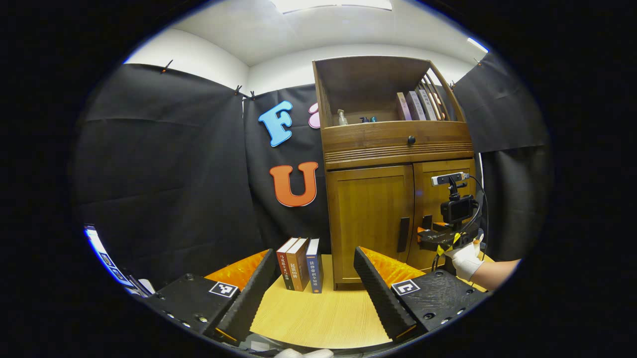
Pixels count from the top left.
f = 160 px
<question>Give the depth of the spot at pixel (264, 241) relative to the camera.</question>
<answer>It's roughly 99.9 centimeters from the lens.</answer>
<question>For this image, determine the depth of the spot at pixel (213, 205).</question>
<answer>It's 70.0 centimeters away.</answer>
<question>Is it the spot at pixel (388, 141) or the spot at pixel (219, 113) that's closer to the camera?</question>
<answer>The spot at pixel (388, 141), I think.</answer>
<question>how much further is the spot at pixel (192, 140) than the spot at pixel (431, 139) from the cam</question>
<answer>20.5 centimeters.</answer>
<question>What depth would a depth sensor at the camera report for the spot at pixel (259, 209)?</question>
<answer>It's roughly 100.4 centimeters from the lens.</answer>
